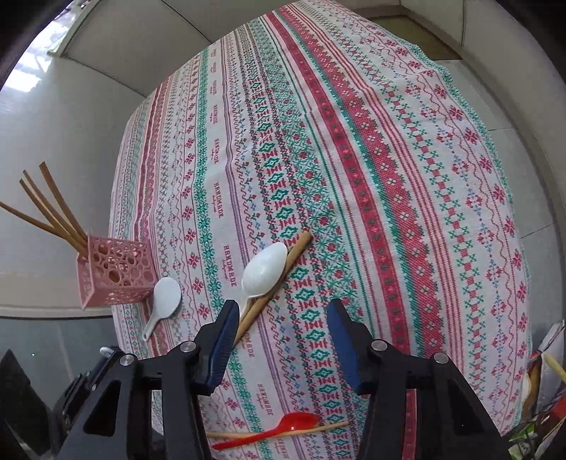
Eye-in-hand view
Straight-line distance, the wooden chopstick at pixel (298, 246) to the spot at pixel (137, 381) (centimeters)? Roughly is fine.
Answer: 15
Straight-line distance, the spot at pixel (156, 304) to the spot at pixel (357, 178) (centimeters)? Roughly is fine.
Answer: 27
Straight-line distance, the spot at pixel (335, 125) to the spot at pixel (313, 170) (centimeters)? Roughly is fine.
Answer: 5
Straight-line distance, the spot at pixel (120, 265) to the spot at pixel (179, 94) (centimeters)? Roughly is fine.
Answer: 33
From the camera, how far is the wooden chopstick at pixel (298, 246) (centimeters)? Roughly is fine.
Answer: 18
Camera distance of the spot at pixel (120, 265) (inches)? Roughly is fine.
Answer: 8
